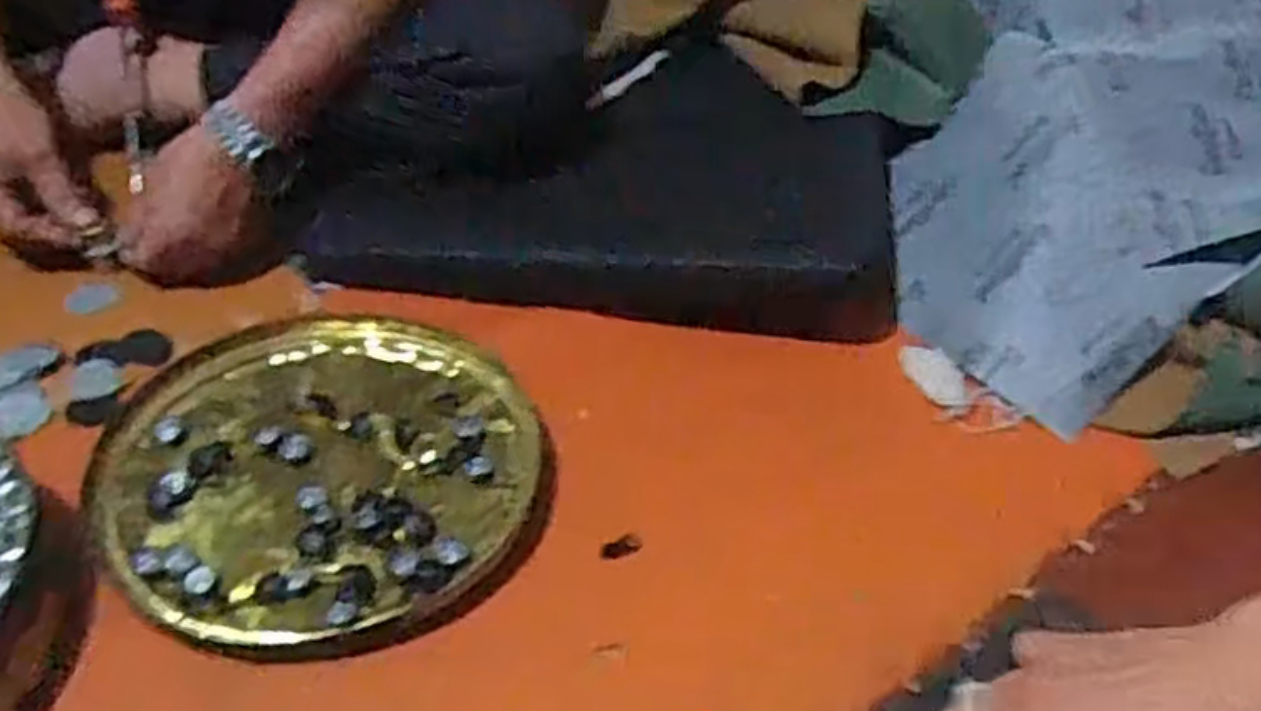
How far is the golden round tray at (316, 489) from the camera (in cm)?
68.5
